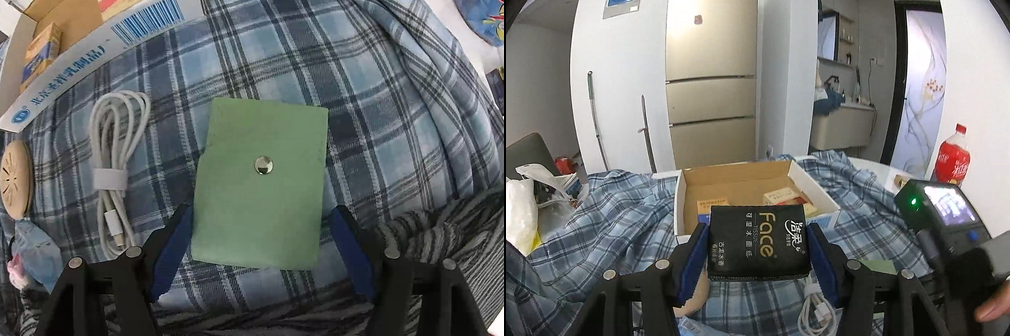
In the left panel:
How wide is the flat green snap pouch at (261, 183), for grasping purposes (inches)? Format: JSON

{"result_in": 2.8}

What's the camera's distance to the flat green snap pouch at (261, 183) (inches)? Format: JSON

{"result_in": 4.7}

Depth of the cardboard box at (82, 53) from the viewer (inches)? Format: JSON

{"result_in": 4.4}

